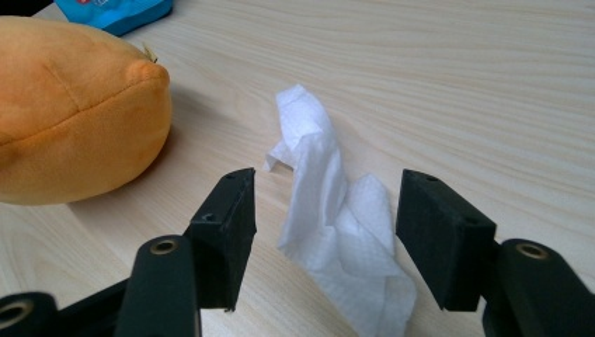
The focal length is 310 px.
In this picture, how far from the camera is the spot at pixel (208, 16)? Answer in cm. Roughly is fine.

I'd estimate 34 centimeters.

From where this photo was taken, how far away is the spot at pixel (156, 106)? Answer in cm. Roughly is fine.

19 centimeters, roughly.

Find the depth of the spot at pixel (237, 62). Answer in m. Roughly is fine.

Estimated at 0.28 meters.

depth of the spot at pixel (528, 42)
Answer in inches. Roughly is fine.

Depth: 8 inches.

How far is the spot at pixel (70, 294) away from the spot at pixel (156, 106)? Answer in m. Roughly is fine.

Straight line: 0.13 meters.

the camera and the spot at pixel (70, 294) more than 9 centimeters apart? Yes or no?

yes

